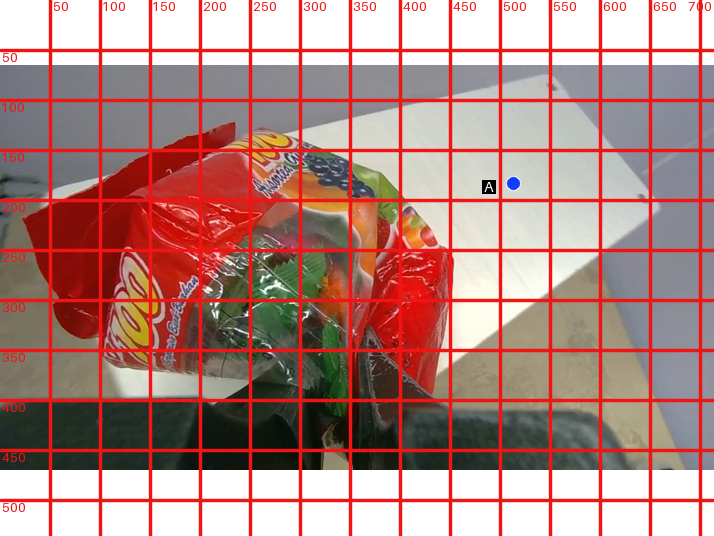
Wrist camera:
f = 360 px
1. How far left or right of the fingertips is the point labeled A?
right by 0.14 m
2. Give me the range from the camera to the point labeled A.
~0.32 m
